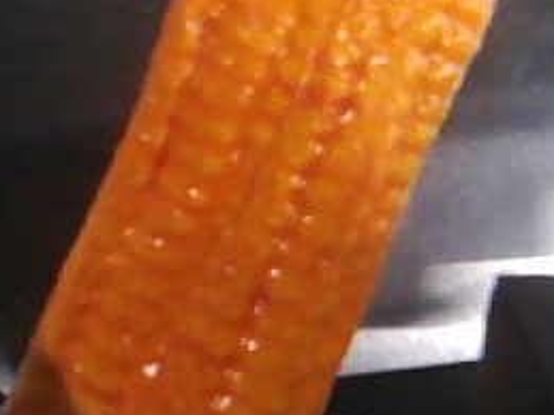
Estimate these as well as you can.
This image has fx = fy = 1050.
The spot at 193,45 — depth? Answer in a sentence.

Relative to the camera, the spot at 193,45 sits at a depth of 13 centimetres.

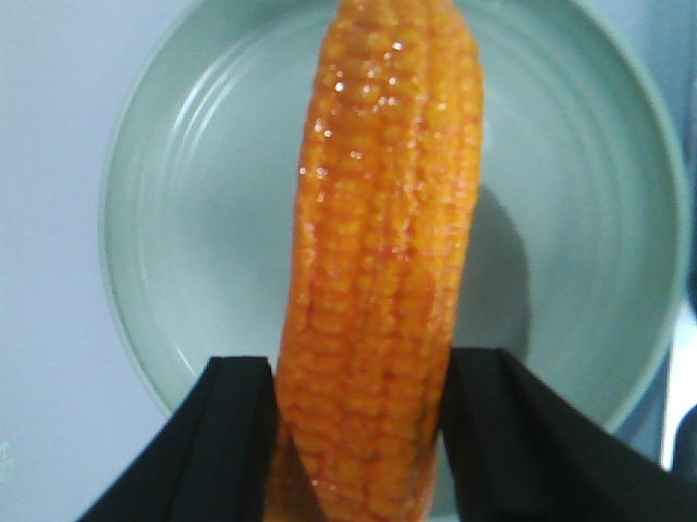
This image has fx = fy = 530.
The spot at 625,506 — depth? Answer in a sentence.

Relative to the camera, the spot at 625,506 sits at a depth of 7 centimetres.

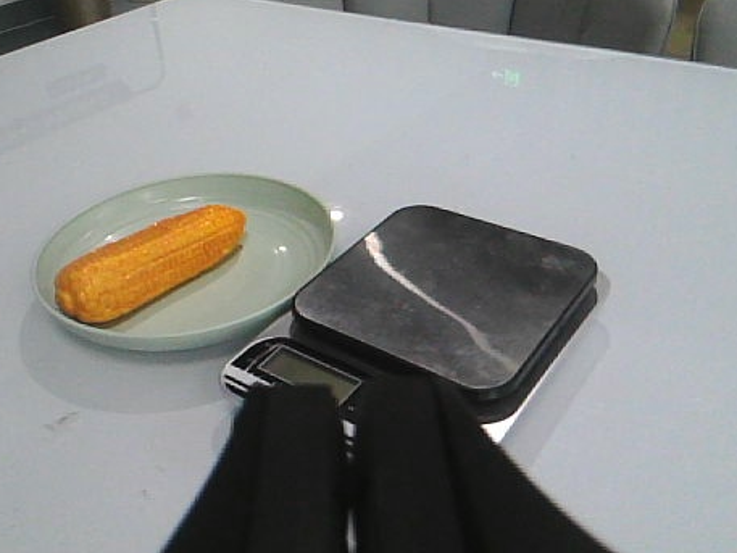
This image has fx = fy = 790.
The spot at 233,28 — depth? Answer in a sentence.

Relative to the camera, the spot at 233,28 sits at a depth of 101 centimetres.

